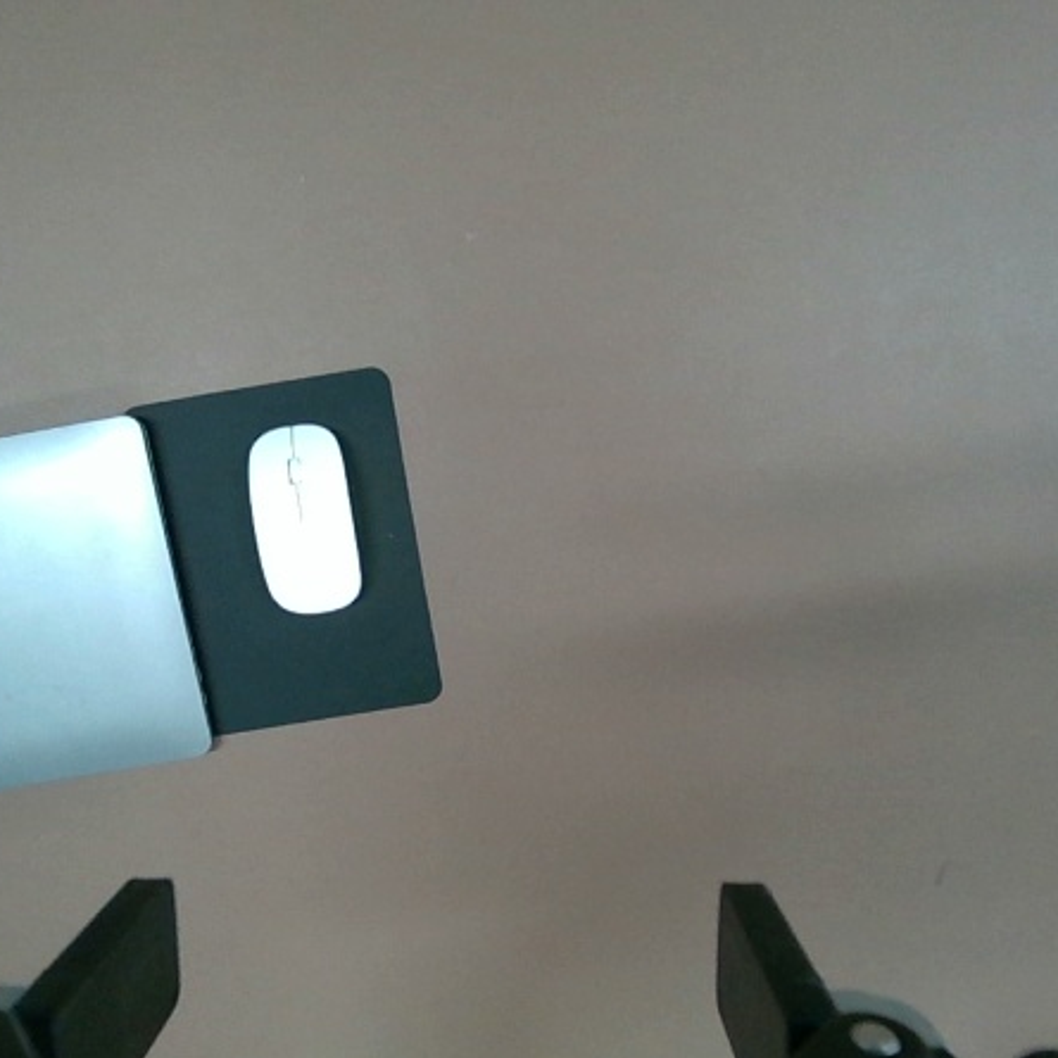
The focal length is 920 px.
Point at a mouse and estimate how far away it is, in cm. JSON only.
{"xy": [307, 519], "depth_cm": 55.4}
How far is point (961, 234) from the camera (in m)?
0.55
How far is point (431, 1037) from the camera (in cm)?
61.6
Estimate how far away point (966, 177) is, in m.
0.54
